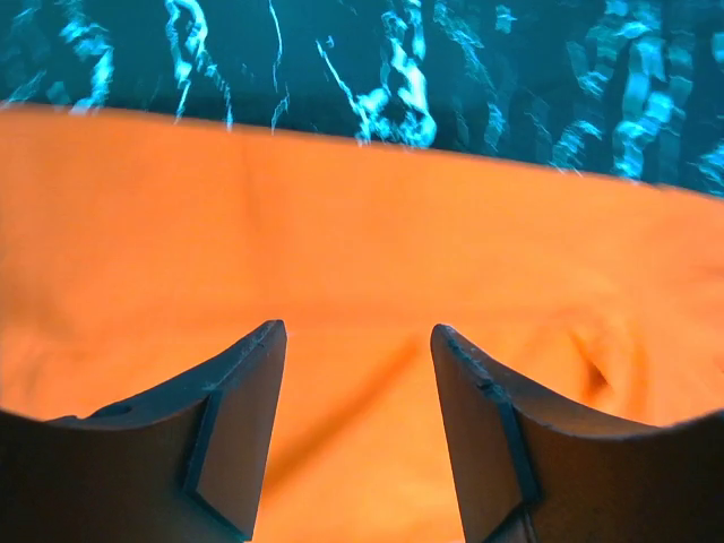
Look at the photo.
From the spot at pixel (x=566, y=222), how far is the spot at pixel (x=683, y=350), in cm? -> 17.2 cm
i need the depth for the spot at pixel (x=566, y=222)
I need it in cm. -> 34.6 cm
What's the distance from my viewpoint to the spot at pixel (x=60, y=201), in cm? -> 23.3 cm
